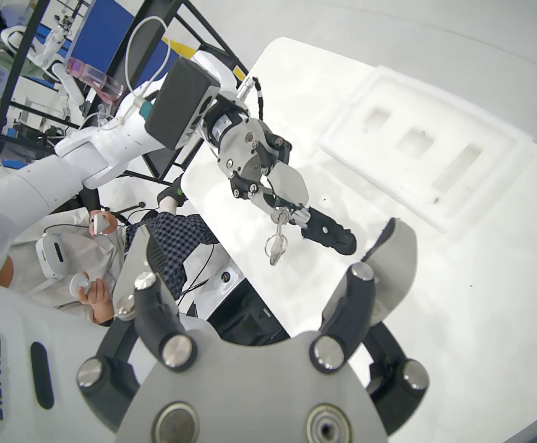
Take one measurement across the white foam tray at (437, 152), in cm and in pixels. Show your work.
True span ≈ 21.4 cm
Opposite edges: (390, 195), (458, 97)
Apparent span = √((458 - 390)² + (195 - 97)²) = 119 px
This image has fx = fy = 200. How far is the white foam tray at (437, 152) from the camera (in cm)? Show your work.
Depth = focal length × true span / apparent span = 200 × 21.4 / 119 = 36.0 cm
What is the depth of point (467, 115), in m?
0.322
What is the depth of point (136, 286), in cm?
7.6
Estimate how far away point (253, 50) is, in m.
1.484
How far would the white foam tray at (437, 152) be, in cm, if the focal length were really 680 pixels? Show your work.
Depth = focal length × true span / apparent span = 680 × 21.4 / 119 = 122.3 cm
